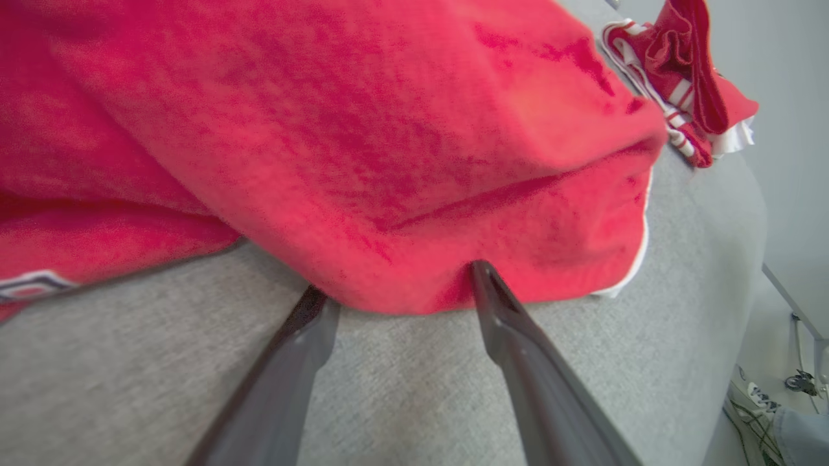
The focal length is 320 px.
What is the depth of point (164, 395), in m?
0.079
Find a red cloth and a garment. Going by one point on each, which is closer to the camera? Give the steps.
Red cloth: at (410, 138), depth ≈ 7.6 cm
Garment: at (660, 52), depth ≈ 23.2 cm
Comparison: 7.6 < 23.2
Answer: red cloth
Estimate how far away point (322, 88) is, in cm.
6.7
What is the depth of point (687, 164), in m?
0.254
